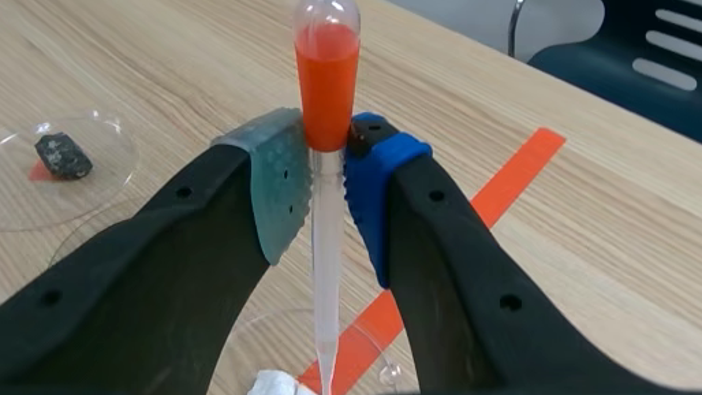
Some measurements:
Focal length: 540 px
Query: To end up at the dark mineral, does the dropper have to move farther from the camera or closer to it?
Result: farther
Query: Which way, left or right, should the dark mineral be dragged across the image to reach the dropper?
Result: right
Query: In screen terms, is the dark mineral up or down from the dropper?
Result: down
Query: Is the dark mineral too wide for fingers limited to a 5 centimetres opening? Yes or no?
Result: no
